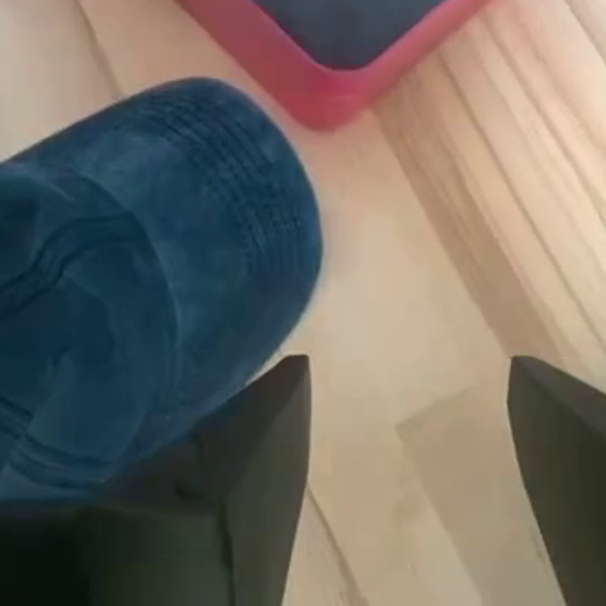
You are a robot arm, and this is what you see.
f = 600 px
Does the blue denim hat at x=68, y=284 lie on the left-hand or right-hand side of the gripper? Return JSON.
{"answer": "left"}

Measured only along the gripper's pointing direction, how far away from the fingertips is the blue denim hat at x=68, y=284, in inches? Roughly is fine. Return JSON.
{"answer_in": 4}

